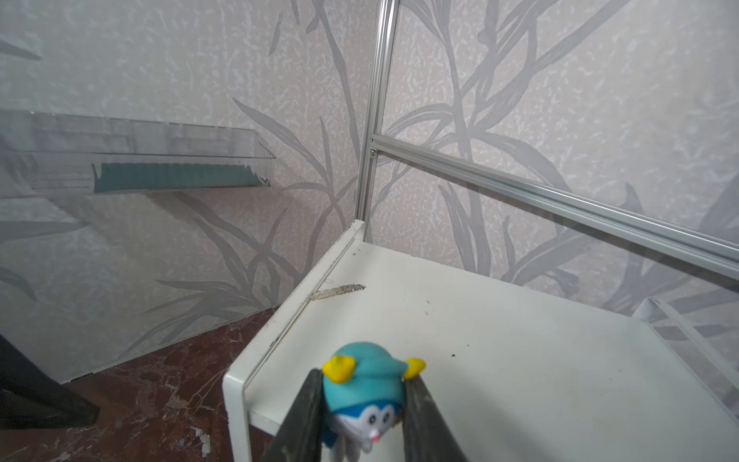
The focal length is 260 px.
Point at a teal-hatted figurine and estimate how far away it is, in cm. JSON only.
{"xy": [366, 380], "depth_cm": 8.3}
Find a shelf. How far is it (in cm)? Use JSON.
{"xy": [499, 351], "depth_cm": 19.0}
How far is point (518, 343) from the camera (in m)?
0.20
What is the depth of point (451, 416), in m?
0.14
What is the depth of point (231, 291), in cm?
64.9
